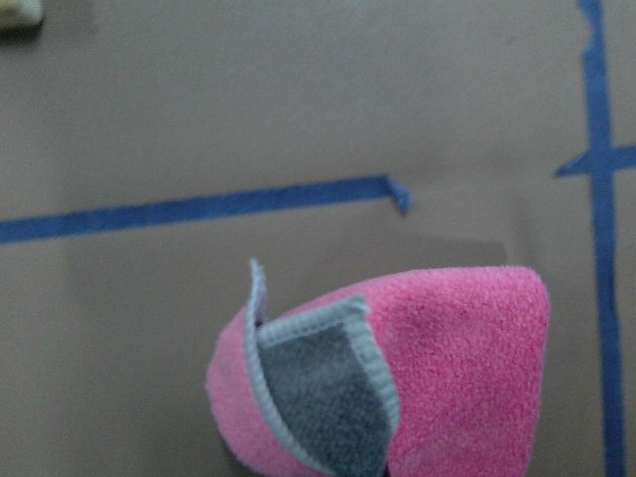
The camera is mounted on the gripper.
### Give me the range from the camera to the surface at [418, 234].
19.0 centimetres.

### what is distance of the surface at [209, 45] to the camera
17.8 centimetres.

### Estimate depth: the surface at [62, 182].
18.3 centimetres.

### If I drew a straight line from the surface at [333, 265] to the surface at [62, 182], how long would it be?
11.4 centimetres.

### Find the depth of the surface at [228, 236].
18.8 centimetres.

